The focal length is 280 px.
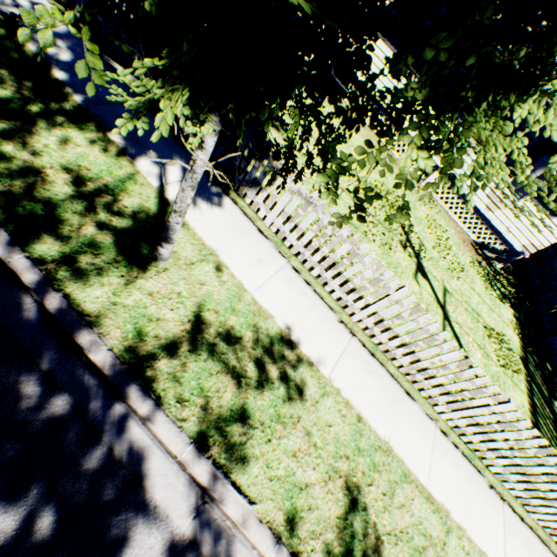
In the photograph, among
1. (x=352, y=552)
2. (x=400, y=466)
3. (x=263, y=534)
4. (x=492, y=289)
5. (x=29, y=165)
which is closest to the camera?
(x=263, y=534)

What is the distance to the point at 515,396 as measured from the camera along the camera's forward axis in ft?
24.5

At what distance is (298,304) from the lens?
4.77 m

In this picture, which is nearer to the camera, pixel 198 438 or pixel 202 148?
pixel 202 148

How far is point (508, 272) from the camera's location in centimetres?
1323

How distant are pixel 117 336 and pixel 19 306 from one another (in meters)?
0.95

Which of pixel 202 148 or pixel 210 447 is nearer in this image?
pixel 202 148

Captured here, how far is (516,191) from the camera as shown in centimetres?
1834

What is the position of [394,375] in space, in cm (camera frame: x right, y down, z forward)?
(215, 179, 515)

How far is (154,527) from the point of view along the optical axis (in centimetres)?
254

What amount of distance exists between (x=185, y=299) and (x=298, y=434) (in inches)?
89.8

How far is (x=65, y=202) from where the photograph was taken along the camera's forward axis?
3488mm

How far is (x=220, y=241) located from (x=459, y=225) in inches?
491

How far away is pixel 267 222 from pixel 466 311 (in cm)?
708

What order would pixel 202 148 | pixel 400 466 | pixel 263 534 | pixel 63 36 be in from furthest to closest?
pixel 63 36 > pixel 400 466 > pixel 263 534 > pixel 202 148

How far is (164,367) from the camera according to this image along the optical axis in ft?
10.3

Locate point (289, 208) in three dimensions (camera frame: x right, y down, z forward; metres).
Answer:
(0.19, -1.25, 4.97)

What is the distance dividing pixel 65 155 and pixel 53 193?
73cm

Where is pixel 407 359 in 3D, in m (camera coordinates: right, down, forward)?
(2.38, 1.50, 5.13)

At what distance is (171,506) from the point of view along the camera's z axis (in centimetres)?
268

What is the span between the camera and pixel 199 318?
366 cm

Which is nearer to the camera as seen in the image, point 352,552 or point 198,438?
point 198,438

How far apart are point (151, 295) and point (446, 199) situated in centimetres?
1490
